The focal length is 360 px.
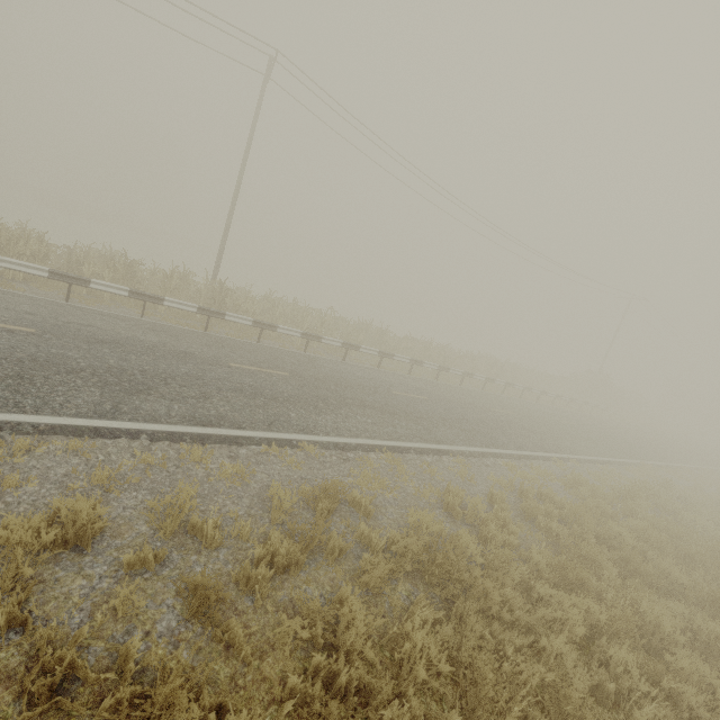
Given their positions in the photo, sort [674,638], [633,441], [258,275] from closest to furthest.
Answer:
[674,638]
[633,441]
[258,275]

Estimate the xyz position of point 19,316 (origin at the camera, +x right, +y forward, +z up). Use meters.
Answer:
(-7.73, 8.18, 0.98)

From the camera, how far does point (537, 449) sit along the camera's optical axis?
12805mm

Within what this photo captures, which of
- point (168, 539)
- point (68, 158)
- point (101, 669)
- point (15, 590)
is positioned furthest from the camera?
point (68, 158)

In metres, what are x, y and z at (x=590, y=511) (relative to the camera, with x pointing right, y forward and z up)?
(5.47, 8.56, -3.60)

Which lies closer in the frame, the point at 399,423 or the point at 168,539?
the point at 168,539

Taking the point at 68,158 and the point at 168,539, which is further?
the point at 68,158

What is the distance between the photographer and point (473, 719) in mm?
3508

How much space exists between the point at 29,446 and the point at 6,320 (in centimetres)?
490

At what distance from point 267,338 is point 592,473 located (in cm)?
1359

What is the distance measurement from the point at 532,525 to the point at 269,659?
20.1ft

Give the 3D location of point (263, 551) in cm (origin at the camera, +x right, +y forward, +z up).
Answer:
(-113, 423, -225)

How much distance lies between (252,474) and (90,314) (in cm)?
791

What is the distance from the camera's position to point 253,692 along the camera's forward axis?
10.4 feet

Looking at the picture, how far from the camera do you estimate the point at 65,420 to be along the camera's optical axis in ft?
17.6

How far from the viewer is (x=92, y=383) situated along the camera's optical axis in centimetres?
654

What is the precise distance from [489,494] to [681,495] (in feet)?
35.9

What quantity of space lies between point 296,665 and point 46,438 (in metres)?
4.50

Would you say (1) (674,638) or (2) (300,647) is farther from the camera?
(1) (674,638)

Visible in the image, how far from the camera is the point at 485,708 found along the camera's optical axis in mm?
3311
